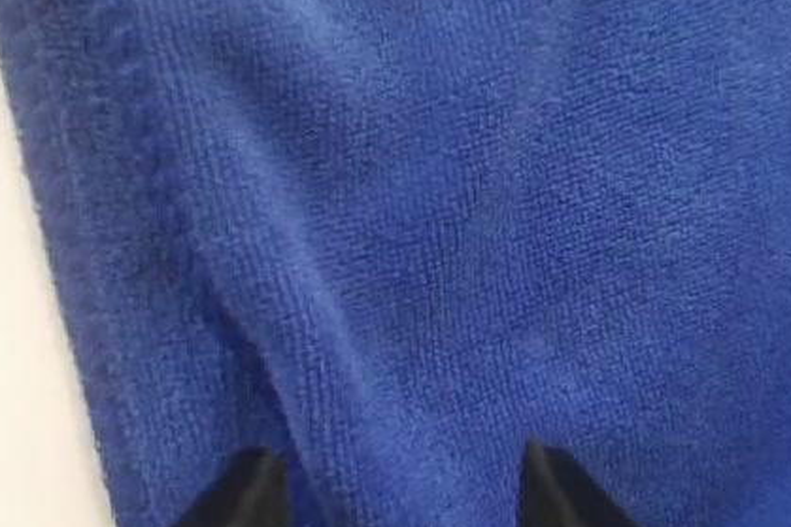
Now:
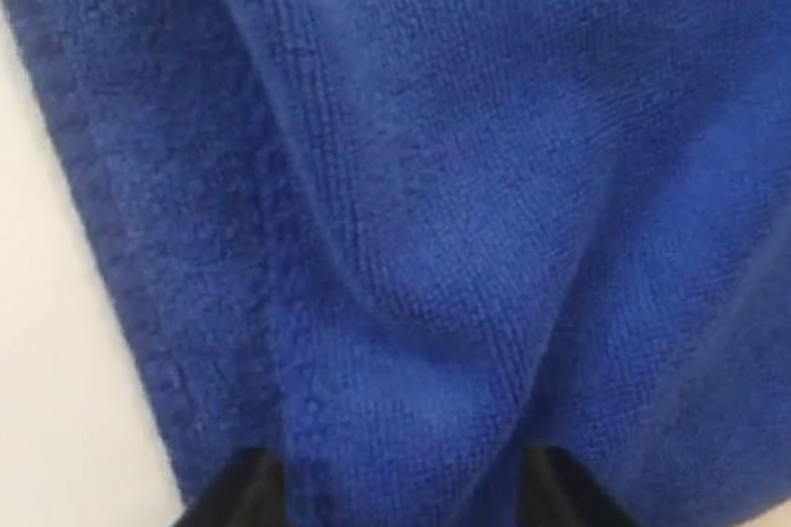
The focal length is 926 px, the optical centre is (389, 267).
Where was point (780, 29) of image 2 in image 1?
out of view
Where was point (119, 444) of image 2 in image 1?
out of view
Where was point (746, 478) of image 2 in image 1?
out of view
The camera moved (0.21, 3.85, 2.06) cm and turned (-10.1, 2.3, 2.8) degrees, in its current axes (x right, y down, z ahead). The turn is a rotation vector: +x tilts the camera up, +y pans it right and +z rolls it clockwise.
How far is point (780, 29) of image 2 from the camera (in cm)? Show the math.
Match in image 1: out of view, so can't triangulate
Depth by eye: about 15.5 cm
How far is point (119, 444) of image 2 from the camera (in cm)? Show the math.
Match in image 1: out of view, so can't triangulate
Depth by eye: about 13.8 cm
